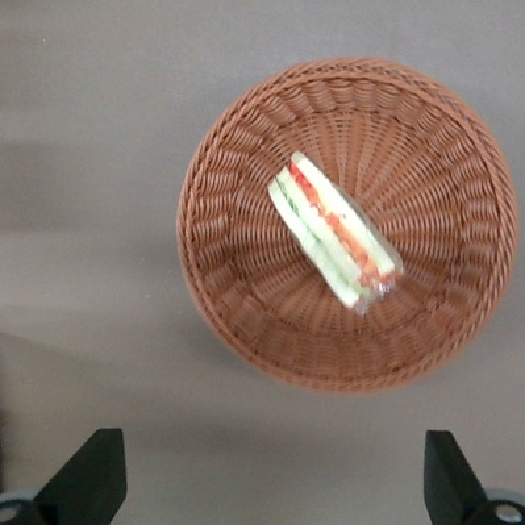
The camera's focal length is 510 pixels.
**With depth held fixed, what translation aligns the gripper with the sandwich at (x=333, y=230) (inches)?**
Right 1.0in, then up 1.8in.

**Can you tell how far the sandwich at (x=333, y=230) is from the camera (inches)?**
About 15.6in.

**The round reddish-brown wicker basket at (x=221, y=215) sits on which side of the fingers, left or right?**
Left.

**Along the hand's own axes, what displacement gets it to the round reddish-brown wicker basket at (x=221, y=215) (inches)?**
Left 2.9in, then up 2.1in, then forward 12.8in.

